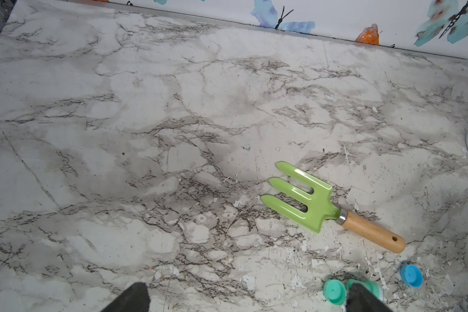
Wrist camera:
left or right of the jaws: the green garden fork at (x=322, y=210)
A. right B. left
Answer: A. right
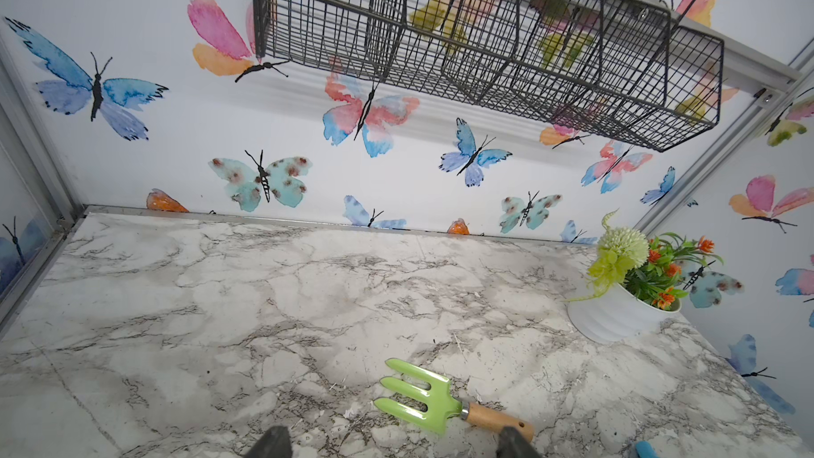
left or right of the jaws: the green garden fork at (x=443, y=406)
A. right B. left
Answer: A. right
